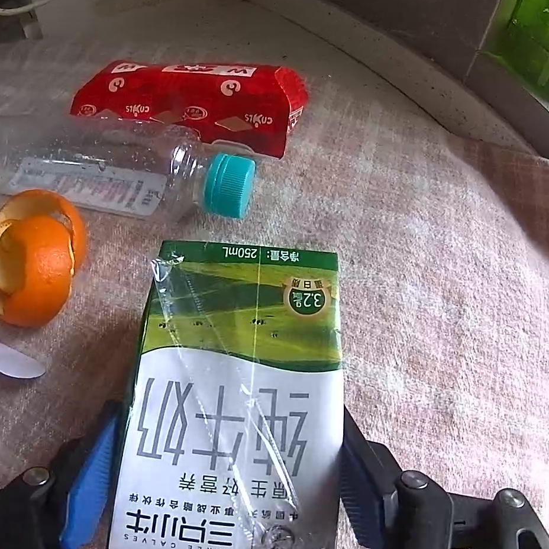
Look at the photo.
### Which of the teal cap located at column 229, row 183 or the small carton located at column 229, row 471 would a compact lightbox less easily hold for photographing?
the small carton

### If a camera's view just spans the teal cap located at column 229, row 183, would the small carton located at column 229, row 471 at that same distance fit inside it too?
no

